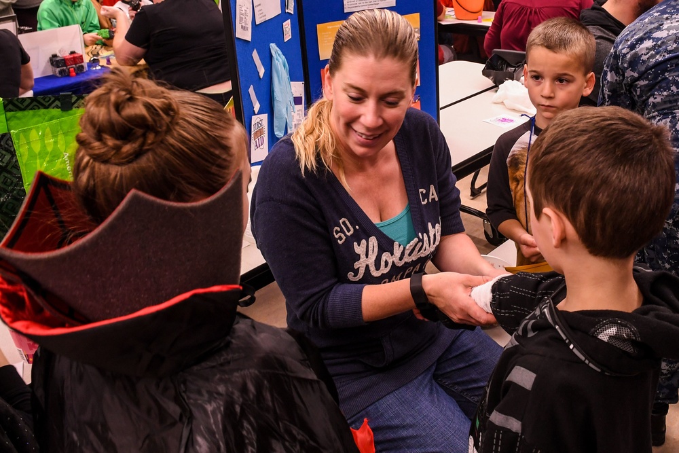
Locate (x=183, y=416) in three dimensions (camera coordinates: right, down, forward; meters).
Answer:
(-0.22, 0.27, 0.82)

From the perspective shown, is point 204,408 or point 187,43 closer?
point 204,408

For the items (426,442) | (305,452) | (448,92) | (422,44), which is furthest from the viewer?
(448,92)

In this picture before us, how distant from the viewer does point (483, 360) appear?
1.65m

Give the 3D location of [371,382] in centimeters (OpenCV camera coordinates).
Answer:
(8, 41, 150)

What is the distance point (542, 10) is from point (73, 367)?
4066 mm

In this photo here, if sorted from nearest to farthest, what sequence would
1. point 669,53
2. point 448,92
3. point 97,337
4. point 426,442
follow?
point 97,337 → point 426,442 → point 669,53 → point 448,92

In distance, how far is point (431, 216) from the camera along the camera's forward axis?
5.38ft

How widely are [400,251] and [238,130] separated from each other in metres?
0.67

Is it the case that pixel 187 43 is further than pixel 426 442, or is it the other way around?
pixel 187 43

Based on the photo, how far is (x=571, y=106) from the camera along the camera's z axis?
2.10 m

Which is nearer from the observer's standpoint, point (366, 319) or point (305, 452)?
point (305, 452)

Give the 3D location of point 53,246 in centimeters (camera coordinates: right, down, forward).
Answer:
(-46, 3, 93)

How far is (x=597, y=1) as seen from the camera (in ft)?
15.7

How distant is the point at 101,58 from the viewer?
474 centimetres

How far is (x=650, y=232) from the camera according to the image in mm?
1042

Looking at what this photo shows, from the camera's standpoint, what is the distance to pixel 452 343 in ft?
5.48

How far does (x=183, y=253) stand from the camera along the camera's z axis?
817 millimetres

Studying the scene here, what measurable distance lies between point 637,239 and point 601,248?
0.22 ft

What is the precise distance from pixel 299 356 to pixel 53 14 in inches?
207

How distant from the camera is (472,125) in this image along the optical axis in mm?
3051

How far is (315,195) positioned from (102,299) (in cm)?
73

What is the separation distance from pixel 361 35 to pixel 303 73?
1.19 m
